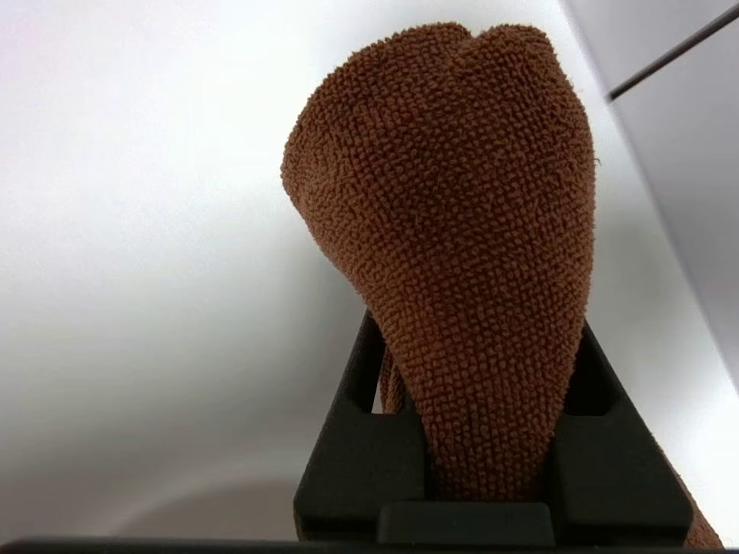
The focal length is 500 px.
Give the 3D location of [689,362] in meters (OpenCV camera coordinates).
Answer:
(0.148, 0.040, 0.216)

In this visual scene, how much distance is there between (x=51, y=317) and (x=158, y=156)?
65mm

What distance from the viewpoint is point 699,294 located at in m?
0.216

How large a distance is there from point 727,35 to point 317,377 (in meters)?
0.190

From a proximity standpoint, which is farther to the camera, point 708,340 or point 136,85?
point 708,340

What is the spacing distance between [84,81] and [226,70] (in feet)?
0.156

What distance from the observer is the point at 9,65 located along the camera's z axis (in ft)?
0.591

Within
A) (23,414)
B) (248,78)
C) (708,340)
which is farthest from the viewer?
(708,340)

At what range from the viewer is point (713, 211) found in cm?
19.3

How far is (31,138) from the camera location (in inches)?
7.06

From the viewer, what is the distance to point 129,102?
186mm

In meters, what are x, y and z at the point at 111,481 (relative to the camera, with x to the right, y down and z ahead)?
(-0.085, 0.068, 0.174)

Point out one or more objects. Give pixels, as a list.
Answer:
- fuzzy cloth (455,230)

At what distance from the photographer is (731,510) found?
0.701 ft

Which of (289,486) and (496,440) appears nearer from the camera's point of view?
(496,440)

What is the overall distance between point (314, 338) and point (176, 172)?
0.253 feet

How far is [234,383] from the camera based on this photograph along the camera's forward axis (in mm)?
183

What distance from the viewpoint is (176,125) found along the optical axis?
18.8 cm
